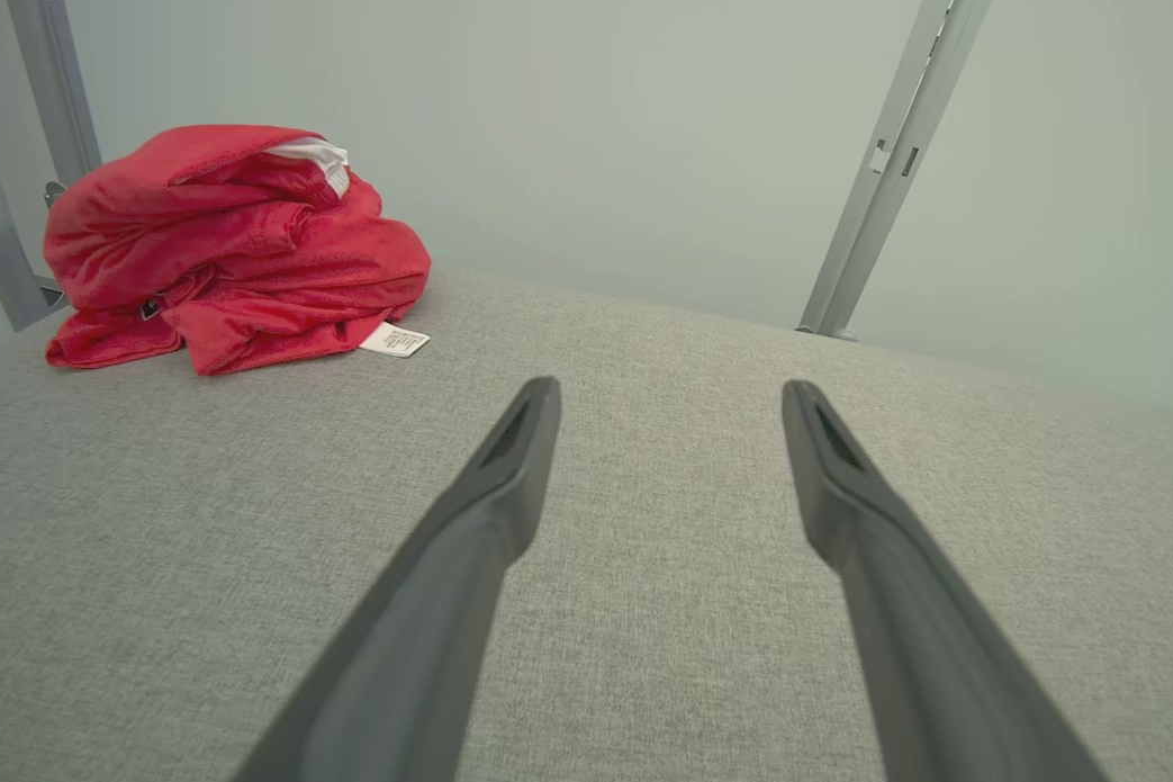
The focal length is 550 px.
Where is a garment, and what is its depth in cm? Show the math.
Pixel: (225, 248)
Edges: (234, 126), (239, 369)
Size in pixels = √((239 - 234)² + (369 - 126)²) = 243 px
Physical size ≈ 12.5 cm
Depth = focal length × physical size / size in pixels = 550 × 12.5 / 243 = 28.3 cm
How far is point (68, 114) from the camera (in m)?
0.650
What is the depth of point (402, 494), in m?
0.243
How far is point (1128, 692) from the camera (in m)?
0.230
